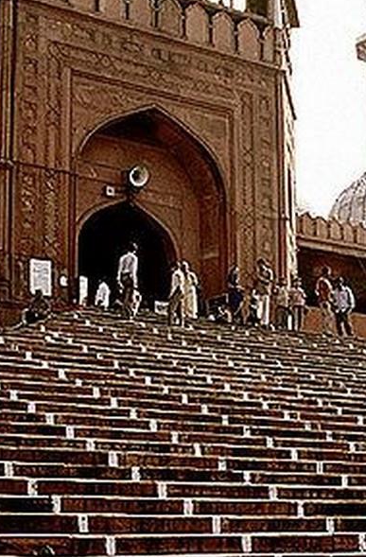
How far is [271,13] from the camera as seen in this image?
2128 centimetres

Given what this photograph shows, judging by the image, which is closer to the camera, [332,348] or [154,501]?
[154,501]

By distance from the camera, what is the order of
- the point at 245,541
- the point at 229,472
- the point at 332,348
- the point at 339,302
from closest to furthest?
1. the point at 245,541
2. the point at 229,472
3. the point at 332,348
4. the point at 339,302

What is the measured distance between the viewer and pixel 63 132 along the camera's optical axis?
18.3 m

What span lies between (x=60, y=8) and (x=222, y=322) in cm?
545

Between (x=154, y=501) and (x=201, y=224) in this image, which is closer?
(x=154, y=501)

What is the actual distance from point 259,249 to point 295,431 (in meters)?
10.1

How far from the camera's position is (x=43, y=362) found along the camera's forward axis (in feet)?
37.9

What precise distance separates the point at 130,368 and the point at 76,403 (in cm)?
223

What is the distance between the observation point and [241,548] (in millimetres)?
6277

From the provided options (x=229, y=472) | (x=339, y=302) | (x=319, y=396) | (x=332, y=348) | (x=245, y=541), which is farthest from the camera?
(x=339, y=302)

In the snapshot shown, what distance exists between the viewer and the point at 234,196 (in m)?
19.8

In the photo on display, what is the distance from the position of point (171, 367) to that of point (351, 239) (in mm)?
10909

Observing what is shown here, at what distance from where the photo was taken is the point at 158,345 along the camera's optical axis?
13786mm

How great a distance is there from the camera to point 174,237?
65.2 ft

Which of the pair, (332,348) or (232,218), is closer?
(332,348)

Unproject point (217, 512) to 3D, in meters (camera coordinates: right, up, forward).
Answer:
(0.18, -1.22, 6.84)

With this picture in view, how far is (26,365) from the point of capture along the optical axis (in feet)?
37.0

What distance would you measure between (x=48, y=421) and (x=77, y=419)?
250 millimetres

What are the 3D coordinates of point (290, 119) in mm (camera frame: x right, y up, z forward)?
(1805, 2660, 21693)

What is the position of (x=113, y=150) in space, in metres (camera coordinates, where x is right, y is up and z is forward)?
(-1.03, 1.90, 19.39)

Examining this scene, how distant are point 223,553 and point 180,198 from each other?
1421cm

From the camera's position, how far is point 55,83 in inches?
725
